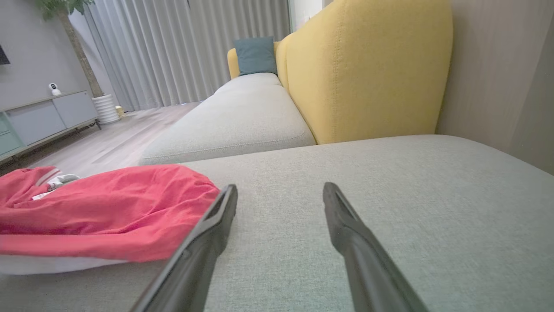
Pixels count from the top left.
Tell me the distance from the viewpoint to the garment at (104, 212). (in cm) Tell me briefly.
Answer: Roughly 23.8 centimeters.
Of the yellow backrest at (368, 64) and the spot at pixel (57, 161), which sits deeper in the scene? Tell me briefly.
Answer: the spot at pixel (57, 161)
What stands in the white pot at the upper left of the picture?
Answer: A plant with a slim trunk and green leaves stands in the white pot.
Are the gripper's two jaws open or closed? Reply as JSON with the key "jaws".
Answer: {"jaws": "open"}
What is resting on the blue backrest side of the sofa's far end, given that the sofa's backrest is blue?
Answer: The backrest is yellow; a cushion rests there.
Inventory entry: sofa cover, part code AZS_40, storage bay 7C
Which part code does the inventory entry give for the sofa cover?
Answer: The part code given for the sofa cover is AZS_40.
